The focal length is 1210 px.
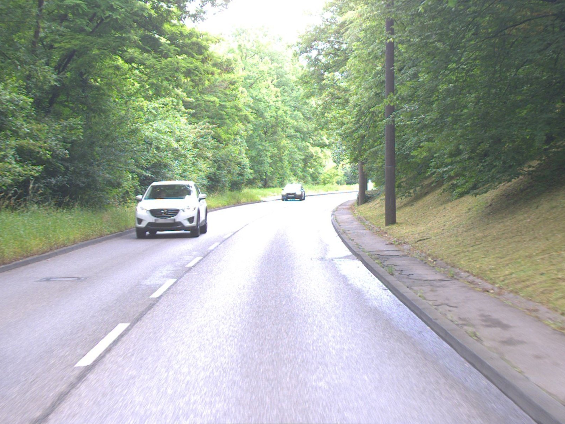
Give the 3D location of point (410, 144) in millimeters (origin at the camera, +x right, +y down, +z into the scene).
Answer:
(4646, -2425, 44028)

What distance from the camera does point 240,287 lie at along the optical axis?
18028 millimetres

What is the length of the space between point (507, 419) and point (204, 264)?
15.5 metres

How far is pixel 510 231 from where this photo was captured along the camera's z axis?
75.8 ft

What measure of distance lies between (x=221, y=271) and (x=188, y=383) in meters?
11.7

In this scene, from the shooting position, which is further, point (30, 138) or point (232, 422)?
point (30, 138)

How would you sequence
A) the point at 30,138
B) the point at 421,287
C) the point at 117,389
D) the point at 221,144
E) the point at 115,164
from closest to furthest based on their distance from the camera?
the point at 117,389 < the point at 421,287 < the point at 30,138 < the point at 115,164 < the point at 221,144

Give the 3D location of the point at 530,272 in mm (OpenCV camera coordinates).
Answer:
(3391, 817, 16551)

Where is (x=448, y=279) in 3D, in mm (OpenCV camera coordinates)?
(2426, 980, 17731)

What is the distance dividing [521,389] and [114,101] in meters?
34.0

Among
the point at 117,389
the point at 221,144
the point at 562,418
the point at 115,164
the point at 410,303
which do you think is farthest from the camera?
the point at 221,144

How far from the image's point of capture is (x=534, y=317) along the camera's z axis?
495 inches

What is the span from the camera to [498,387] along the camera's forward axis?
30.4 feet

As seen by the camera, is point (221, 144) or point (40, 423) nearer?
point (40, 423)

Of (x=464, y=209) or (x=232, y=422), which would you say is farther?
(x=464, y=209)

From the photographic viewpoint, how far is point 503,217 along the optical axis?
2664 centimetres

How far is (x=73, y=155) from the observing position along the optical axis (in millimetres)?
34150

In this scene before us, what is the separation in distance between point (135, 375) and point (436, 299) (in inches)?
236

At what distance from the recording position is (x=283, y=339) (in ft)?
39.5

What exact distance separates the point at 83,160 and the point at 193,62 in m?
4.95

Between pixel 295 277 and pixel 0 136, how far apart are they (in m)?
10.5

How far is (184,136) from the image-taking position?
55929 mm

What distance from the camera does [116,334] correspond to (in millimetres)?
12339
